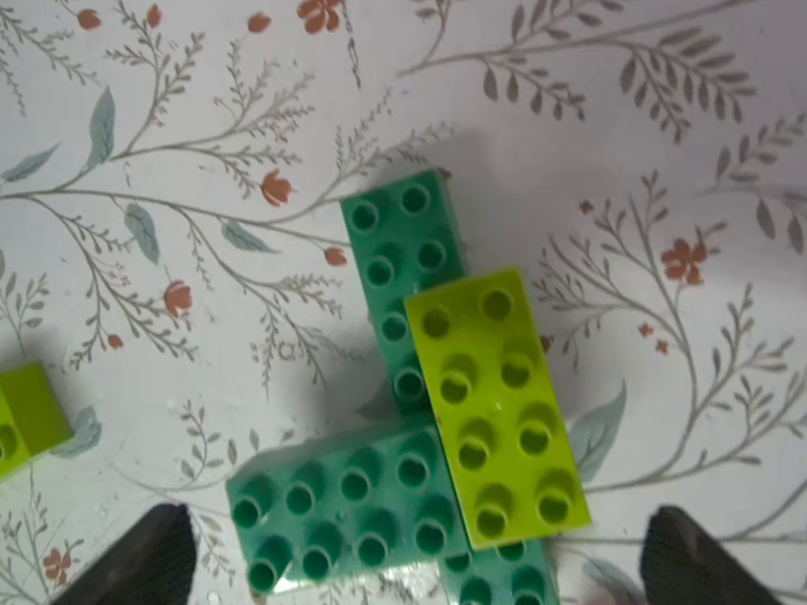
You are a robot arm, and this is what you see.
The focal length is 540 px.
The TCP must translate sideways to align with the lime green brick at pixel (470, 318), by 12 millimetres to the right.
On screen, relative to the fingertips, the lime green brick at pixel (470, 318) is higher.
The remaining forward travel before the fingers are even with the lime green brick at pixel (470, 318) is 55 millimetres.
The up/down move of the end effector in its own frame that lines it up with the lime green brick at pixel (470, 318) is 6 millimetres up.
